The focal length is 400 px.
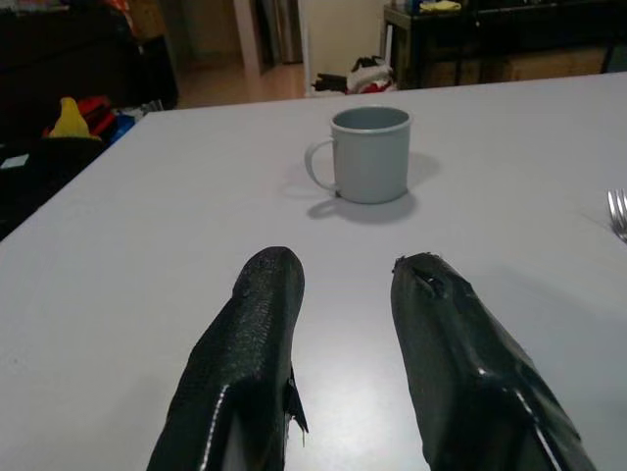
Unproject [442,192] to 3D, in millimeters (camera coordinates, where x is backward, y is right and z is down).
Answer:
(-407, 125, -41)

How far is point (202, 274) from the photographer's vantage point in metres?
0.325

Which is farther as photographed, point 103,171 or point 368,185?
point 103,171

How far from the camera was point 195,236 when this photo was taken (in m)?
0.372

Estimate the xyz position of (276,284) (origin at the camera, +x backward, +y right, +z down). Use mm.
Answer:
(-76, -8, 10)

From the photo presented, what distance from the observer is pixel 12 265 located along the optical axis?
36.0 centimetres

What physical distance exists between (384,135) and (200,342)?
1.047 feet

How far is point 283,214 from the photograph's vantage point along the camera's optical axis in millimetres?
394

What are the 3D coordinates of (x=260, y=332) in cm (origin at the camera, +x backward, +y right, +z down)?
(-6.4, -0.9, 1.6)

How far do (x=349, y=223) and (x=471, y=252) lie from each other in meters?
0.110

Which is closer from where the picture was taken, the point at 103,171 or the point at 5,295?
the point at 5,295

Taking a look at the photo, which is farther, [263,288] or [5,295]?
[5,295]

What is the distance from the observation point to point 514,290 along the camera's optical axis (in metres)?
0.282

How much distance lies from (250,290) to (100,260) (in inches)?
13.07

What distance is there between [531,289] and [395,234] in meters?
0.116

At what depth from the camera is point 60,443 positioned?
0.216 metres

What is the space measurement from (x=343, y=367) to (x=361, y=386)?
17mm

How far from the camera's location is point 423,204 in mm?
390

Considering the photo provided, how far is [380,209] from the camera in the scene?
38.9 cm

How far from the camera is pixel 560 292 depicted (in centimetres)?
27.7

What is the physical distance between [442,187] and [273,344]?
0.382 metres

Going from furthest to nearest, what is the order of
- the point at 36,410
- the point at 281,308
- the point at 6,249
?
the point at 6,249 → the point at 36,410 → the point at 281,308

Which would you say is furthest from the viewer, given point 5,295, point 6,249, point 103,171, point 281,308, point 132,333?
point 103,171
